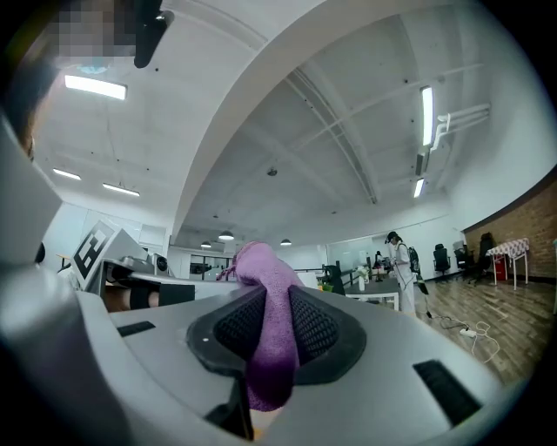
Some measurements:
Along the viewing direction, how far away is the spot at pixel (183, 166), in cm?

~311.0 centimetres

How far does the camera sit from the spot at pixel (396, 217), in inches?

~168.4 inches

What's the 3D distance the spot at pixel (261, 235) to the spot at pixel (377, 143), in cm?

~668.7 centimetres

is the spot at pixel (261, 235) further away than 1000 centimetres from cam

No

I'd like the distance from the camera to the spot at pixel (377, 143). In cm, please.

~228.7 centimetres

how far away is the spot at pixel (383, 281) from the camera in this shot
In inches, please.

~74.3 inches

